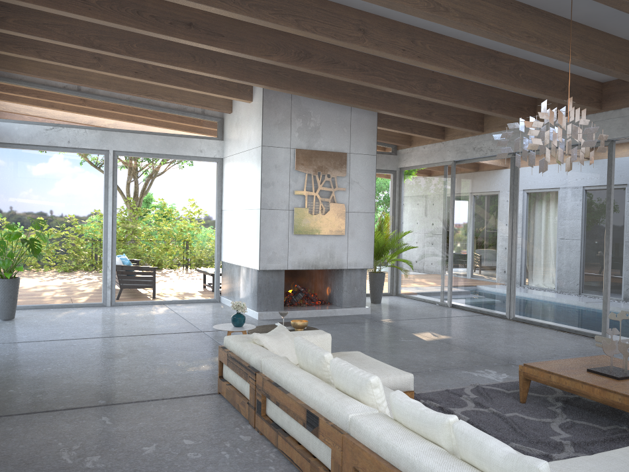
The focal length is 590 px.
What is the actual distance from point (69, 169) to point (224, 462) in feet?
24.8

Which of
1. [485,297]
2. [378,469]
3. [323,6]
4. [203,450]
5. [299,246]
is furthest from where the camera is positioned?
[485,297]

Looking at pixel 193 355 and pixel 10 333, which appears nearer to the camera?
pixel 193 355

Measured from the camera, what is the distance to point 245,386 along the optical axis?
4.55 meters

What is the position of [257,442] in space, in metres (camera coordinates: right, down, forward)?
(-0.39, 1.42, 4.03)

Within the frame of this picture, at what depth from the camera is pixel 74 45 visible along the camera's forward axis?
732cm

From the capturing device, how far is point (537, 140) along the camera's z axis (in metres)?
4.06

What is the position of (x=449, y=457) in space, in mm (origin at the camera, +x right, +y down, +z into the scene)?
(574, 945, 2496)

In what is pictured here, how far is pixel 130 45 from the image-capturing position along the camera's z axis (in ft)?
24.9

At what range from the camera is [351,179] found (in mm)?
9694

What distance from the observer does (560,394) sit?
17.4ft

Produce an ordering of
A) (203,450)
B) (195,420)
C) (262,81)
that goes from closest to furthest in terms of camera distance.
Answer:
(203,450), (195,420), (262,81)

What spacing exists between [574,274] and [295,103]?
4.91 meters

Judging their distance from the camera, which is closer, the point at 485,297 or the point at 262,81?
the point at 262,81

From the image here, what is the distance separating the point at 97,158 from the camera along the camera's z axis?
10.0 metres

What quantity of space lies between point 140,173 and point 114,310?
2.43 meters

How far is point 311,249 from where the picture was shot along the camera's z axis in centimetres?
943

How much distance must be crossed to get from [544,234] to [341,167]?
10.9 feet

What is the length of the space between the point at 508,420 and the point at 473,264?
20.3 ft

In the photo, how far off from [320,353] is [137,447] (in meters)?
1.37

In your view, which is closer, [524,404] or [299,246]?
[524,404]

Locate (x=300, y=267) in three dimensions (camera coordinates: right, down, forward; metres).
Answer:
(-0.22, 0.50, 9.36)

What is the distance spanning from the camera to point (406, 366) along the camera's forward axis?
20.6 feet
